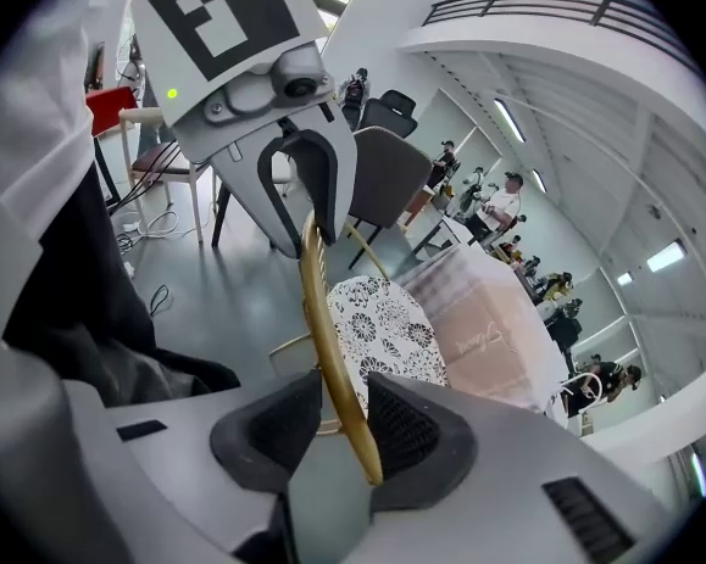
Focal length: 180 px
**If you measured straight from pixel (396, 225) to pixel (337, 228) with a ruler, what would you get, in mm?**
Looks like 2092 mm.

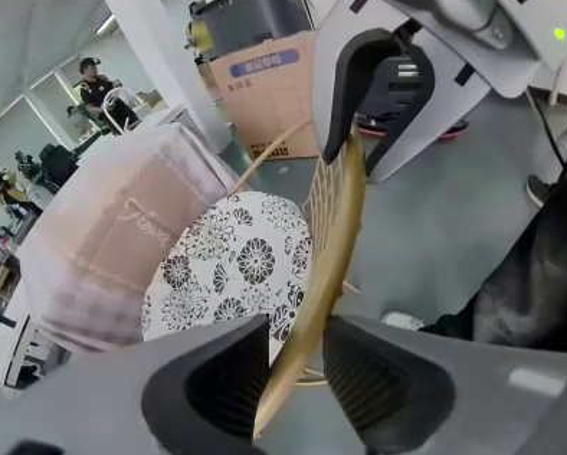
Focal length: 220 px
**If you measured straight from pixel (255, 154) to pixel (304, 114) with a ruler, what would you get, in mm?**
Looks like 474 mm.

